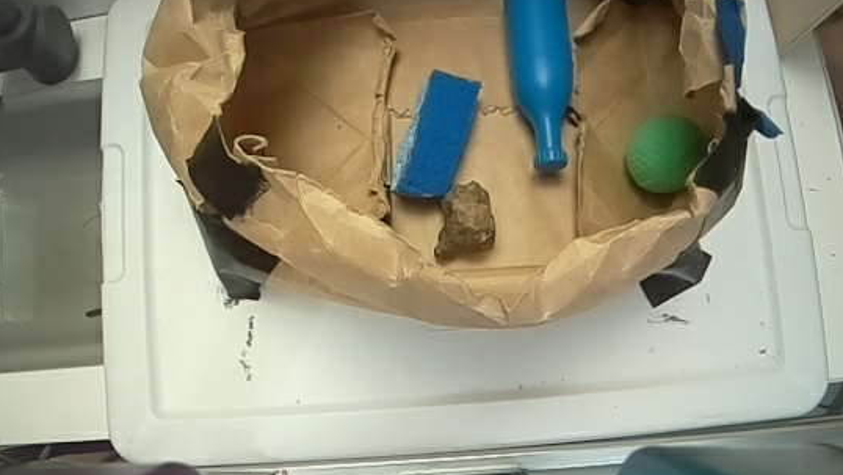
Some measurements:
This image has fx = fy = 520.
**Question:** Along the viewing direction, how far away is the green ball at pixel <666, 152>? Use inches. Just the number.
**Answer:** 10.3

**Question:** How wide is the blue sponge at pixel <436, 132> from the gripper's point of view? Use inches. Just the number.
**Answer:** 1.2

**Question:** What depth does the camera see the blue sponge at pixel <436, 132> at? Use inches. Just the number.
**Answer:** 10.5

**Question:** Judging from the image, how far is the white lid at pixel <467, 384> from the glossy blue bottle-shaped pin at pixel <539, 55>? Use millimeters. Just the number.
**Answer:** 178

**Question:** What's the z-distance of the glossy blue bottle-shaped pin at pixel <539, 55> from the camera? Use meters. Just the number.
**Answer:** 0.265

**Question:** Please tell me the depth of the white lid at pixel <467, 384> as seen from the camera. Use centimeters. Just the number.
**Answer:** 28.3

